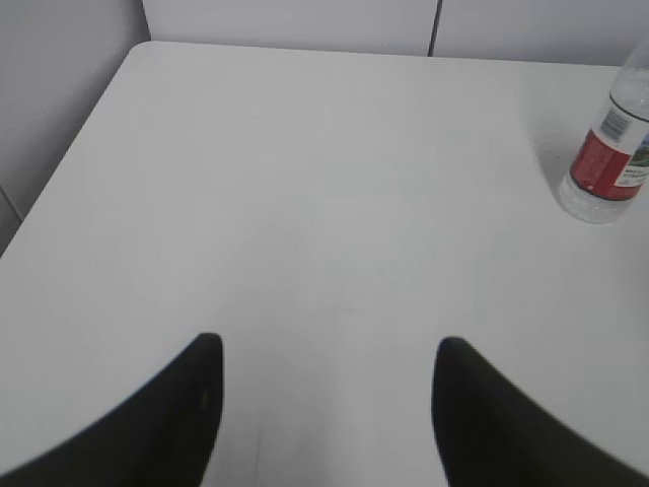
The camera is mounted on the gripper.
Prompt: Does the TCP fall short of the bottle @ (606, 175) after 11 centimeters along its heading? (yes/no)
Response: Yes

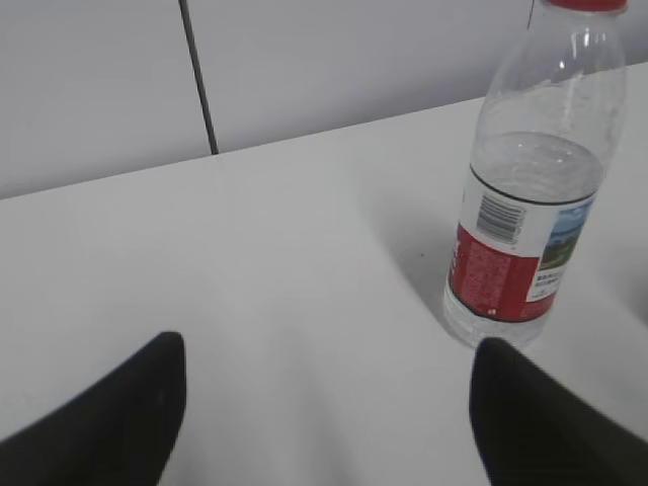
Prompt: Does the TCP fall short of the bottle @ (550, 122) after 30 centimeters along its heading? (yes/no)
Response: No

